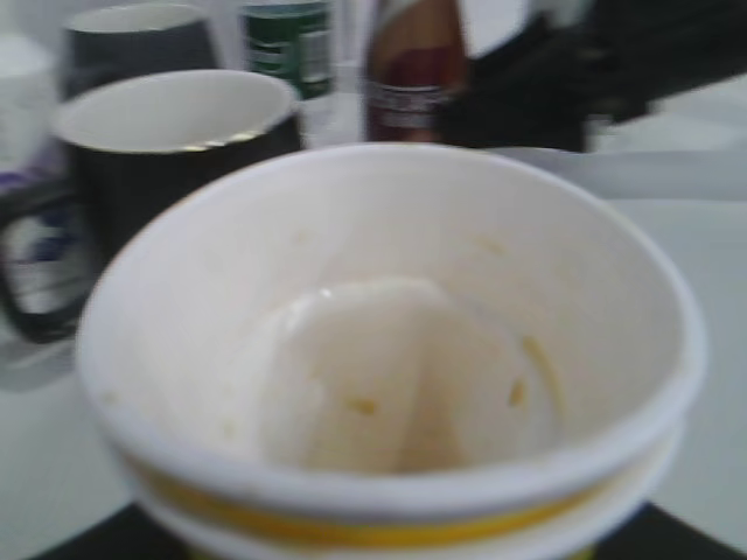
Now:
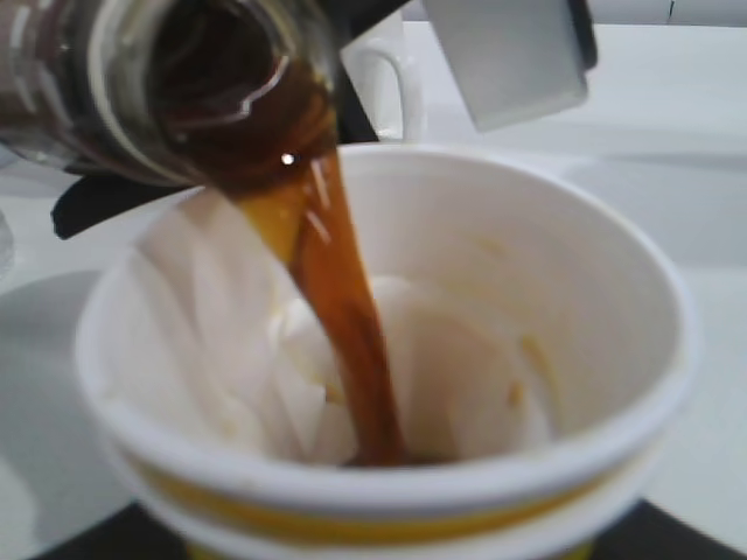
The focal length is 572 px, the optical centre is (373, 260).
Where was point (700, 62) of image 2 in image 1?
out of view
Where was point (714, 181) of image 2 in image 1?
out of view
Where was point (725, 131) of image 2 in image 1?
out of view
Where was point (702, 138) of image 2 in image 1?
out of view
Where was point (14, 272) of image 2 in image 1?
[332, 127]
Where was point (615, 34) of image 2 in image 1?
out of view
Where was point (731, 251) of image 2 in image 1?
out of view
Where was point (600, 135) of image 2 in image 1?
out of view
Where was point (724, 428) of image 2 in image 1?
out of view
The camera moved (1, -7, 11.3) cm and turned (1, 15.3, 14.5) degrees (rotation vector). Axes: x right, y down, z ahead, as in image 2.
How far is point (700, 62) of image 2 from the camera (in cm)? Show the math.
In image 1: out of view, so can't triangulate
Estimated depth ≈ 44.0 cm
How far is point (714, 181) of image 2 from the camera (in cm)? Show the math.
In image 1: out of view, so can't triangulate
Estimated depth ≈ 29.6 cm
